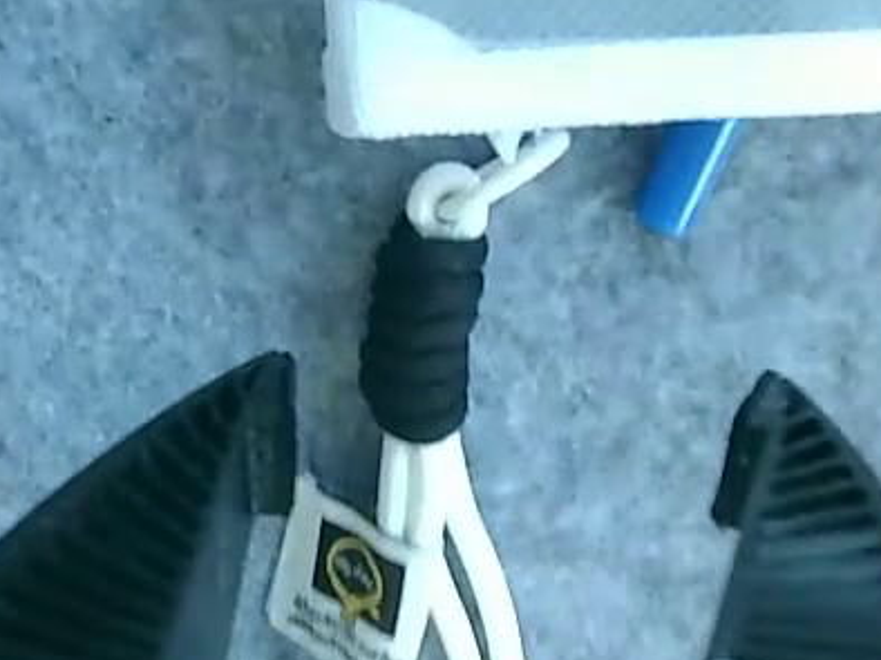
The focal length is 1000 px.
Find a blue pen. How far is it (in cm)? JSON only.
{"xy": [694, 151], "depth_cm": 15.0}
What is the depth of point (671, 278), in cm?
16.3
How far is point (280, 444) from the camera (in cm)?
11.8
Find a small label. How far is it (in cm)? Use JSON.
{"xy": [352, 587], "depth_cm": 16.6}
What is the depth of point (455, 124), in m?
0.13
